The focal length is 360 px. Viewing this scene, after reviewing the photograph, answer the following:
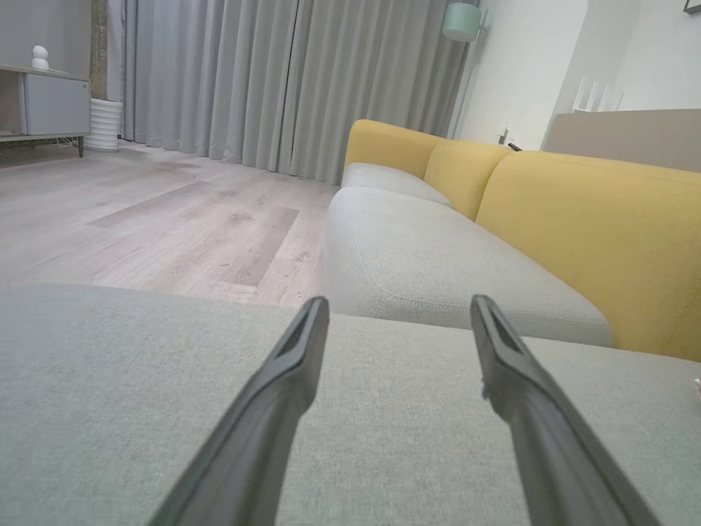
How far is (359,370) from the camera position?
1.037 feet

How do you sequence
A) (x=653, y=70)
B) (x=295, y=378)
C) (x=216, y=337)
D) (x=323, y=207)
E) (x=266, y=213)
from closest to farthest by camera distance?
1. (x=295, y=378)
2. (x=216, y=337)
3. (x=653, y=70)
4. (x=266, y=213)
5. (x=323, y=207)

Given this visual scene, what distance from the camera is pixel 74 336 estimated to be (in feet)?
1.03

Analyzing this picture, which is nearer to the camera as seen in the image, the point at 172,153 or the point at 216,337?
the point at 216,337

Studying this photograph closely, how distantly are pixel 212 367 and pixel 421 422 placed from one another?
16.9 cm

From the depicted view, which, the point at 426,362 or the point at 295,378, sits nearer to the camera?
the point at 295,378

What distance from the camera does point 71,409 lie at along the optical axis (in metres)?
0.24

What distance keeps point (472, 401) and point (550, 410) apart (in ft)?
0.84

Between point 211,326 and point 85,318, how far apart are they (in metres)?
0.11

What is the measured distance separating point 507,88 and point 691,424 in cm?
247.0

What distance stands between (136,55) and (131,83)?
0.23m

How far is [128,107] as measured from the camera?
3.41 meters

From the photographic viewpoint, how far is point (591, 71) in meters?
1.60

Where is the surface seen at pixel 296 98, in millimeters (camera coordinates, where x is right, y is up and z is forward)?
(-489, 1511, 3410)

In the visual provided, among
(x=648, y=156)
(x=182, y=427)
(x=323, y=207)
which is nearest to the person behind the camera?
(x=182, y=427)

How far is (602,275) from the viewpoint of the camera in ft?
2.60

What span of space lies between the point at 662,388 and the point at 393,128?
2.73m

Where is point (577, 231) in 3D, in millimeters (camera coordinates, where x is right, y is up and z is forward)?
(627, 90, 920)

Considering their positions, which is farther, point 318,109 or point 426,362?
point 318,109

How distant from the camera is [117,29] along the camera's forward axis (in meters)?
3.20

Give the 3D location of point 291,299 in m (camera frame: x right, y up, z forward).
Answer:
(-0.193, -0.124, 1.221)

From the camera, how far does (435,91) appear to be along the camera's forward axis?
3.40 metres

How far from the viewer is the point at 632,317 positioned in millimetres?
682
